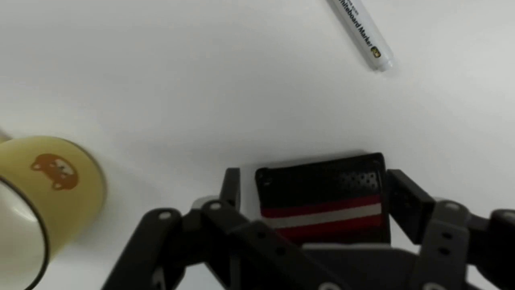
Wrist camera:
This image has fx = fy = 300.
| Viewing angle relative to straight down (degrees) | 17 |
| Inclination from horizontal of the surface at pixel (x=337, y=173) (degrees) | 33 |
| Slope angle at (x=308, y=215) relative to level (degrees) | 7 |
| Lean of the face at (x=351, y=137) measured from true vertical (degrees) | 90 |
